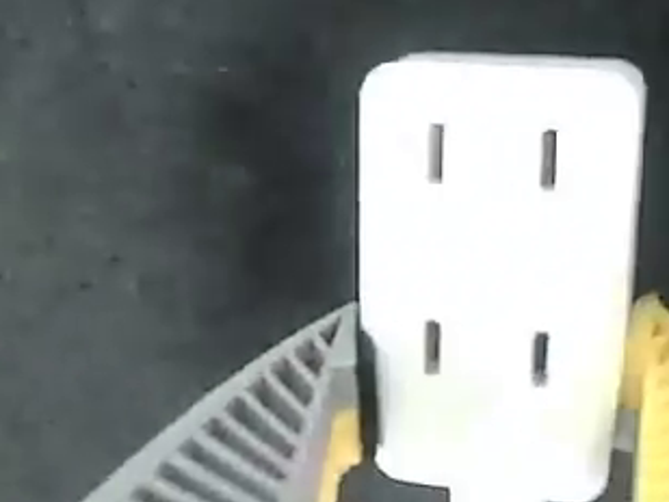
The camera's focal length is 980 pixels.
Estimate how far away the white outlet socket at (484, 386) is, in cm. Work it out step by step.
True size ~ 2.7 cm
Edge pixels: (375, 383), (617, 391)
Size in pixels = sqrt((617 - 375)**2 + (391 - 383)**2) = 242 px
Depth = focal length * true size / size in pixels = 980 * 2.7 / 242 = 10.9 cm
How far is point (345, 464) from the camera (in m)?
0.107
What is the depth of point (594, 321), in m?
0.106
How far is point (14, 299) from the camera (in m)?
0.149
